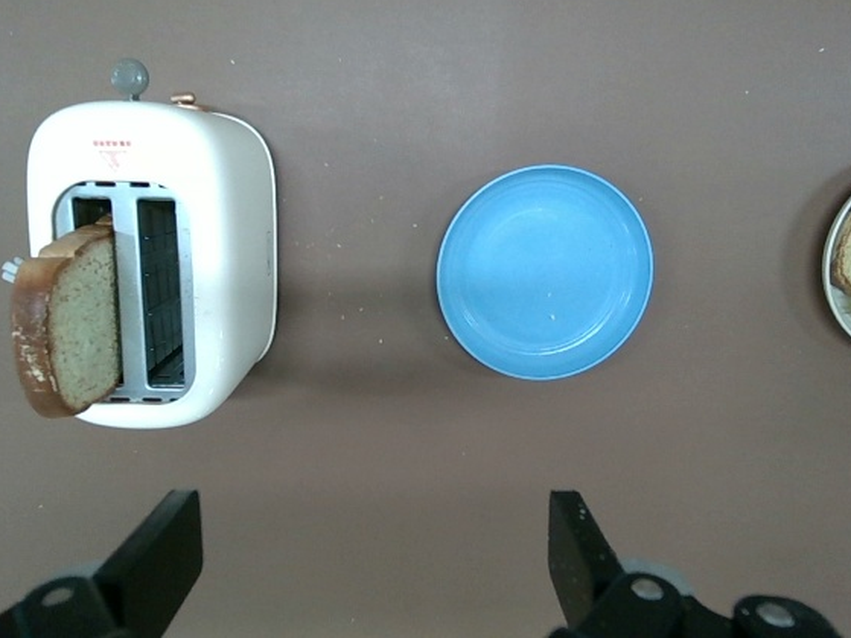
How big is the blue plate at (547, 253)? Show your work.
True span ≈ 19.8 cm
Edges: (437, 271), (652, 271)
Span in pixels = 652 − 437 = 215 px
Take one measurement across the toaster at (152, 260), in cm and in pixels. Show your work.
True span ≈ 21.7 cm
Edges: (152, 102), (152, 427)
Span in pixels = 427 − 102 = 325 px
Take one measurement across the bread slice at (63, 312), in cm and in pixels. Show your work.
True span ≈ 10.4 cm
Edges: (60, 239), (69, 415)
Span in pixels = √((69 − 60)² + (415 − 239)²) = 176 px
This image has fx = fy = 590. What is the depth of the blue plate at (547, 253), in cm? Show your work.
Distance = focal length × true span ÷ span in pixels = 590 × 19.8 ÷ 215 = 54.3 cm
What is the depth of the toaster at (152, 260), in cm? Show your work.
Distance = focal length × true span ÷ span in pixels = 590 × 21.7 ÷ 325 = 39.4 cm
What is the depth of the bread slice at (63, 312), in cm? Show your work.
Distance = focal length × true span ÷ span in pixels = 590 × 10.4 ÷ 176 = 34.9 cm
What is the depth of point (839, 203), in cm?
55.6
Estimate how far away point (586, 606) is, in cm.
11.4
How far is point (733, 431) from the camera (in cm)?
59.5
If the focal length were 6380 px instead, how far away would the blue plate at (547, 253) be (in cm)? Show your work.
Distance = focal length × true span ÷ span in pixels = 6380 × 19.8 ÷ 215 = 587.6 cm
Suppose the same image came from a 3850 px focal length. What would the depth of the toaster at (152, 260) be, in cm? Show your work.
Distance = focal length × true span ÷ span in pixels = 3850 × 21.7 ÷ 325 = 257.1 cm
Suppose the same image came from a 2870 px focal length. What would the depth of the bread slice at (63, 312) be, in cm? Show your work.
Distance = focal length × true span ÷ span in pixels = 2870 × 10.4 ÷ 176 = 169.6 cm
